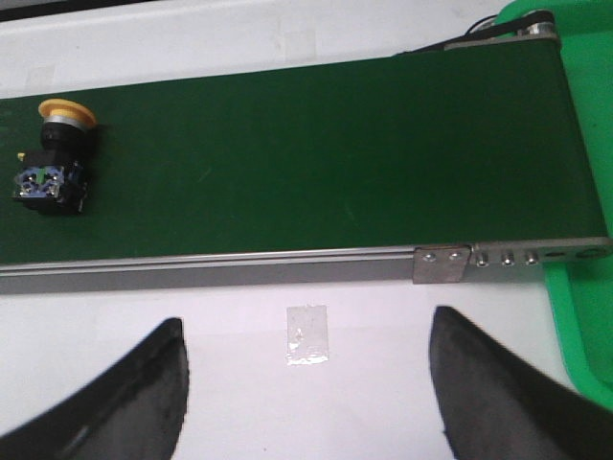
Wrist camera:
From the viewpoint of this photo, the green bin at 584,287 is 327mm away.
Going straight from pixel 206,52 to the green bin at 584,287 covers 391mm.
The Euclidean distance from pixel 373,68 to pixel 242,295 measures 197mm.
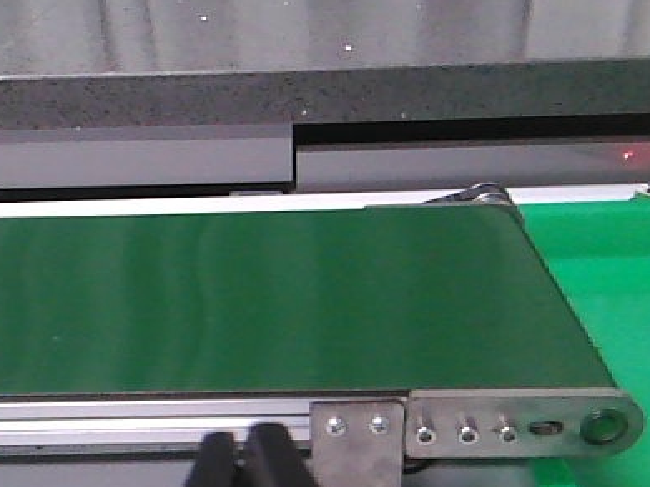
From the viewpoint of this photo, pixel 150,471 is 353mm away.
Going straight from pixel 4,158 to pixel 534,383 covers 429mm.
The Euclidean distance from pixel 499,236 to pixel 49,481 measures 233mm.
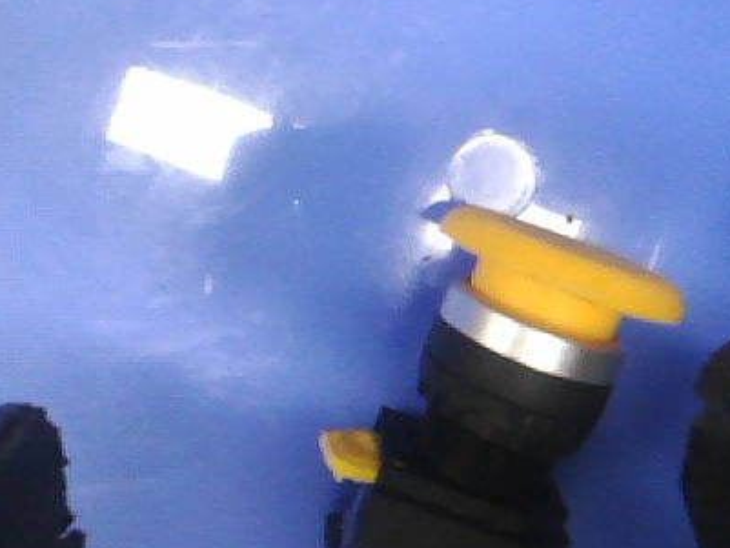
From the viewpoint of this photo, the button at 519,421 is 131mm away.
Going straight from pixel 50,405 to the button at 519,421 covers 85mm.
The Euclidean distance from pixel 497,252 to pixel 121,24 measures 78mm.
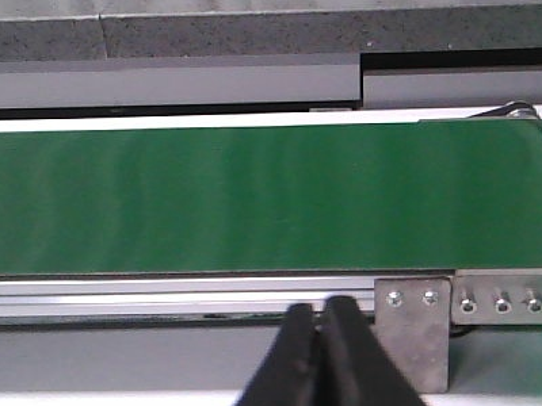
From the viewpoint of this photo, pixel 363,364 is 90mm away.
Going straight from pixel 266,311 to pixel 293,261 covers 26mm.
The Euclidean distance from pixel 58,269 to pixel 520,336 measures 232mm.
